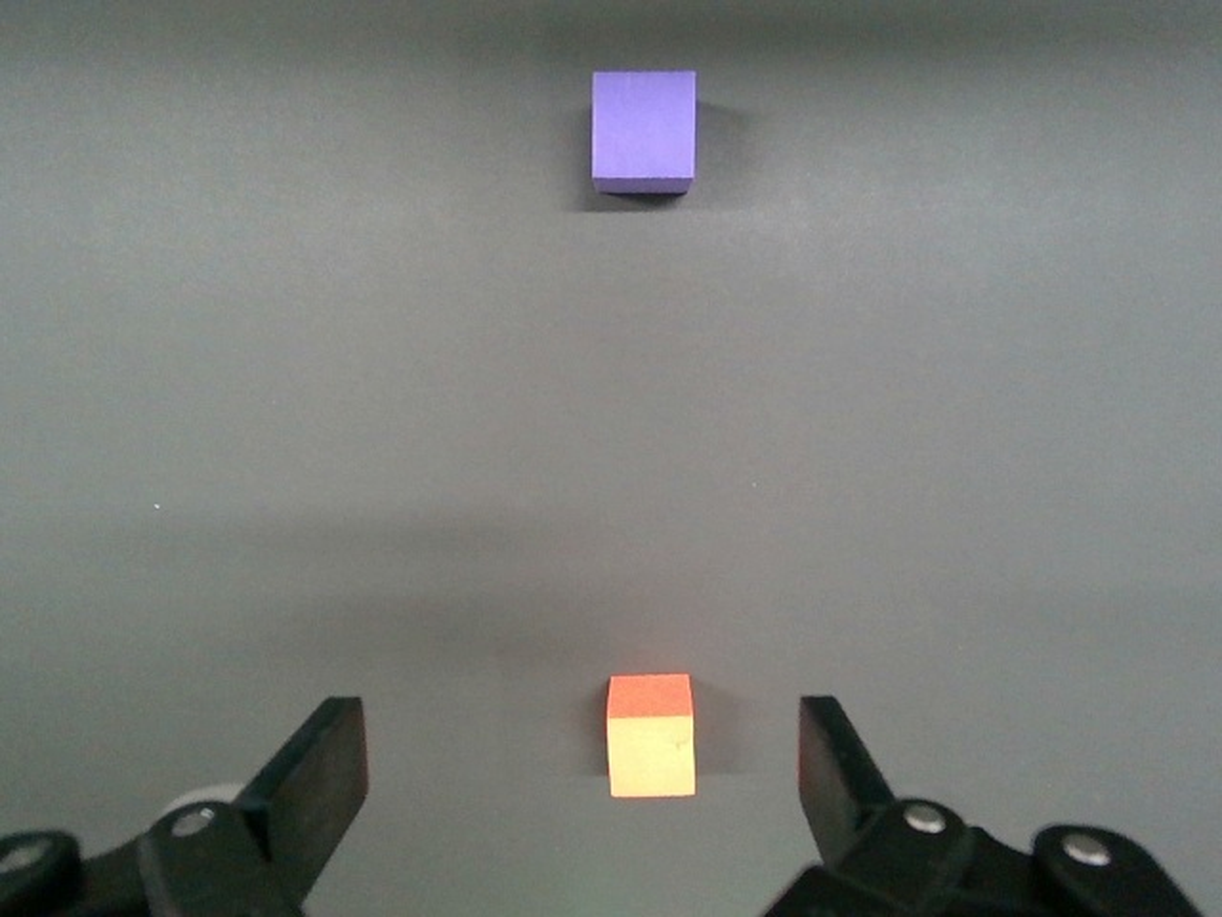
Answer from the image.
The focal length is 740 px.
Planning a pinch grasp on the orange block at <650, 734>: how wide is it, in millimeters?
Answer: 61 millimeters.
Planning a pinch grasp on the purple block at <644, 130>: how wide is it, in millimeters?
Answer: 62 millimeters.
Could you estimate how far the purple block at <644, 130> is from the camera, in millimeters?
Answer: 432 millimeters.
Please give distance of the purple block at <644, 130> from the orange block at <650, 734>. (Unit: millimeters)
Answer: 391 millimeters.
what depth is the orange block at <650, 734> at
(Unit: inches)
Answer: 20.1 inches.
